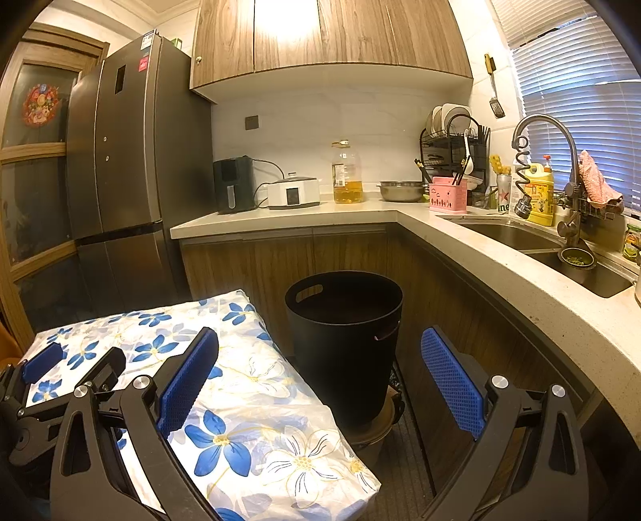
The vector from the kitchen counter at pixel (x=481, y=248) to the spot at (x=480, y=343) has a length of 18.6 centimeters.
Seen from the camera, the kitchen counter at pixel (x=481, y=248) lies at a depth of 37.9 centimeters.
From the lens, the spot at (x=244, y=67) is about 90.9 centimeters away.
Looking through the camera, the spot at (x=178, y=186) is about 101.2 centimeters away.
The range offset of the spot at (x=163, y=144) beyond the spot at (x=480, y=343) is 45.8 centimeters.
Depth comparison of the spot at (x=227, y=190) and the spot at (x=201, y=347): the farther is the spot at (x=227, y=190).
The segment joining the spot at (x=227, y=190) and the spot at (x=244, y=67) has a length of 66.5 centimeters.
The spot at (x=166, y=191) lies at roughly 92.3 centimeters from the camera.
